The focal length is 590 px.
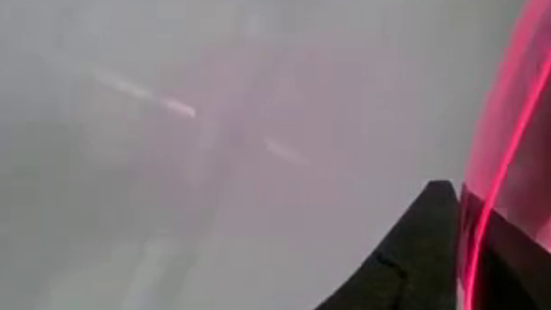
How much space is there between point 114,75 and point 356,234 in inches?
4.83

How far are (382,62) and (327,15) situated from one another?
0.035 m

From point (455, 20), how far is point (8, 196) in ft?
0.685

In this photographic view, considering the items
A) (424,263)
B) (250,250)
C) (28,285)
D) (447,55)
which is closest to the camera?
(424,263)

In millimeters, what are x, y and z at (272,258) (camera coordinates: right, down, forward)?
(0, 43, 260)

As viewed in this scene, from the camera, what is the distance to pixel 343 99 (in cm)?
26.9

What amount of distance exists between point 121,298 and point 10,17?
0.358ft

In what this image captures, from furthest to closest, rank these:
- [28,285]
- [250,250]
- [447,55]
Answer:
[447,55] > [250,250] > [28,285]

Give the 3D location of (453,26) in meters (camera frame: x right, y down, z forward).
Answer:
(0.091, -0.065, 0.289)

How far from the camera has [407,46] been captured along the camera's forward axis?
0.281 meters

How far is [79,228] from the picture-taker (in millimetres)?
235

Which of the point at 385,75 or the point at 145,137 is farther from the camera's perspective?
the point at 385,75

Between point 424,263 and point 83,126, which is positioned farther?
point 83,126

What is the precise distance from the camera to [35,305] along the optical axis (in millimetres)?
232

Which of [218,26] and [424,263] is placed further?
[218,26]

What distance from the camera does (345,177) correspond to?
0.270 m

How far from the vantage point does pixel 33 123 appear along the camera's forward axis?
230 mm

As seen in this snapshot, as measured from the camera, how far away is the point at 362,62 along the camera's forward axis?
0.894 ft

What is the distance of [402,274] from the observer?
0.231ft

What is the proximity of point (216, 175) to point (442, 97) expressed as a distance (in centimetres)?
11.8

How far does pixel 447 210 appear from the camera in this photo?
3.53 inches

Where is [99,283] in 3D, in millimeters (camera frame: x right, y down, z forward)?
(-62, 46, 238)

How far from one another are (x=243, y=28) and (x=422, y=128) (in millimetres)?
99
